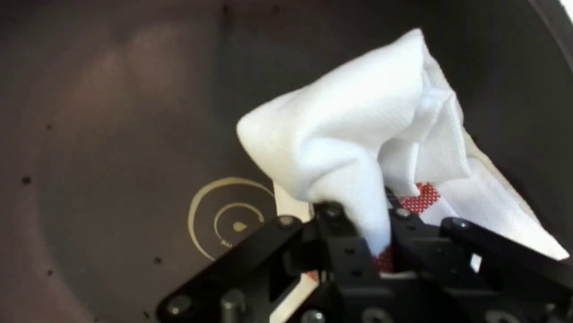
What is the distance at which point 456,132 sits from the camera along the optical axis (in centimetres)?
13.6

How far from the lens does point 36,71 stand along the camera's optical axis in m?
0.151

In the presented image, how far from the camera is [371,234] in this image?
0.116m

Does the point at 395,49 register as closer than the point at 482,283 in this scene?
No

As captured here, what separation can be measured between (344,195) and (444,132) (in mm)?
54

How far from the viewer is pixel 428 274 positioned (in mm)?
93

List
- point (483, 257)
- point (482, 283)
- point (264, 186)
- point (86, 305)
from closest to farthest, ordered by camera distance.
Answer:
point (482, 283) → point (483, 257) → point (264, 186) → point (86, 305)

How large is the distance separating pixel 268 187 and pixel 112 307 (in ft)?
0.414

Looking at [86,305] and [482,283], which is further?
[86,305]

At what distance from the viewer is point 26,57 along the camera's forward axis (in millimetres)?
147

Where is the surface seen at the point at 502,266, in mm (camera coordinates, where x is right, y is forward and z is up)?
(70, 106, -33)

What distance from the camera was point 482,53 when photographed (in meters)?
0.127

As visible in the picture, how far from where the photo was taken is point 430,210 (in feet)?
0.502

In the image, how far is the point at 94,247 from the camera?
19.0cm

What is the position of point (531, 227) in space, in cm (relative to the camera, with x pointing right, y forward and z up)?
(11.2, 15.1, -3.0)

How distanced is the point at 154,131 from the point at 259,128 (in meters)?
0.070

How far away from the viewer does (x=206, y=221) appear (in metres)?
0.186

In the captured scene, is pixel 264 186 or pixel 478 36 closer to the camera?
pixel 478 36

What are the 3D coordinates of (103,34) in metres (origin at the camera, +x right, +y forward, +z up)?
(-0.082, 0.148, 0.058)

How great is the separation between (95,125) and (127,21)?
2.14 inches

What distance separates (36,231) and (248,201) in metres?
0.117

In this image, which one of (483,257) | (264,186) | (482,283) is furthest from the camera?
(264,186)

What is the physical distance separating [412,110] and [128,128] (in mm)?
134
